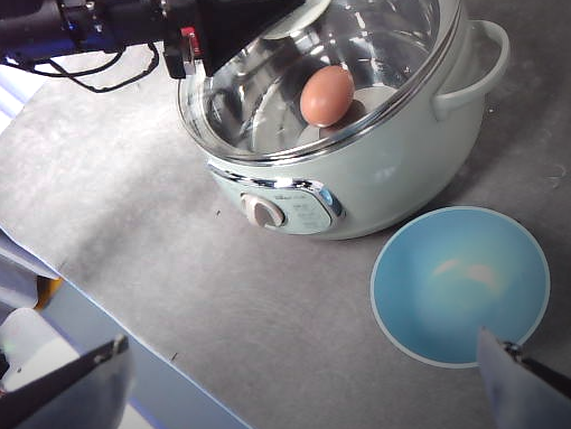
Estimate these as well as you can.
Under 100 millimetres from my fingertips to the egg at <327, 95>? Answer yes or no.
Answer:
no
